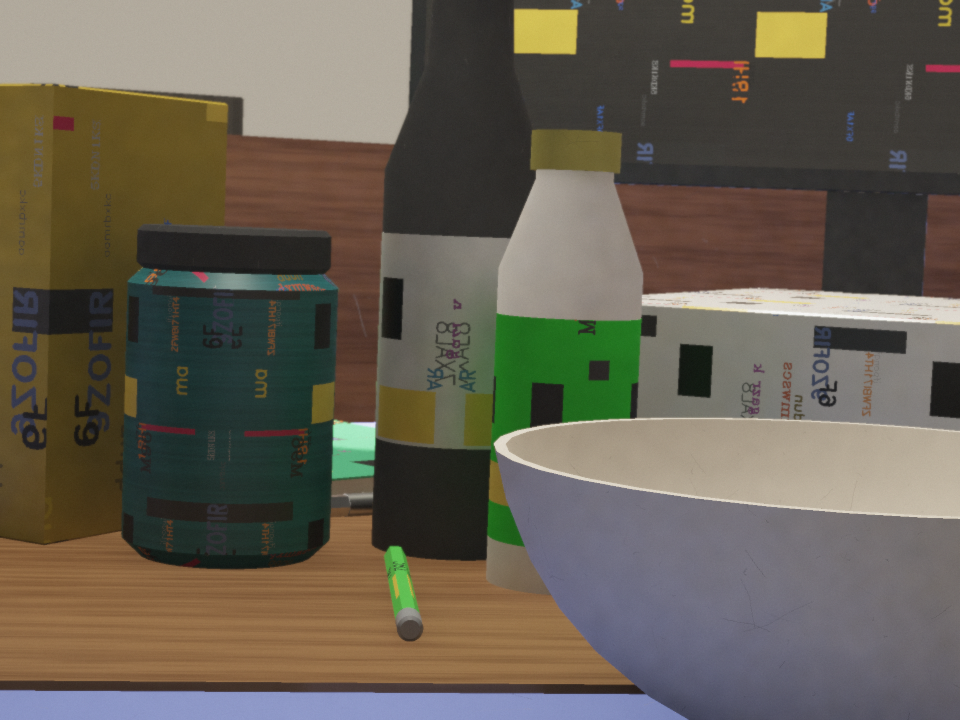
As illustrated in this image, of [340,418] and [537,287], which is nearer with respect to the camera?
[537,287]

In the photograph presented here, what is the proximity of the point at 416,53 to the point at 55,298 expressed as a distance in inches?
18.46

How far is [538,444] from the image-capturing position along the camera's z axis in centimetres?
49.6

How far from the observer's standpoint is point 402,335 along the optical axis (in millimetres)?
655

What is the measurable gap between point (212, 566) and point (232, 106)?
2.940 metres

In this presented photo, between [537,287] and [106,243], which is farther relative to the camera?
[106,243]

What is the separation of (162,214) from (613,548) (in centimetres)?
33.8

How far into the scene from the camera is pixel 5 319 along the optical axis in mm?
655

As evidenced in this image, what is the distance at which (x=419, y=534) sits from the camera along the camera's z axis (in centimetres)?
65.5

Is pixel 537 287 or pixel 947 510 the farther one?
pixel 537 287

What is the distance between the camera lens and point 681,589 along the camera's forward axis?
395mm

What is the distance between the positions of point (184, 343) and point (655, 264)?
2.584 feet

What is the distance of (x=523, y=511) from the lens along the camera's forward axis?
0.434m

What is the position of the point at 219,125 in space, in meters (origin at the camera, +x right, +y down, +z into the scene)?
(-0.101, -0.091, 0.715)

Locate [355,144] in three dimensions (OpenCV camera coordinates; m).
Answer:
(-0.085, -0.147, 1.252)

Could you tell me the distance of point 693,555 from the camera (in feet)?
1.275

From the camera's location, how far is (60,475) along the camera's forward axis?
2.148 feet
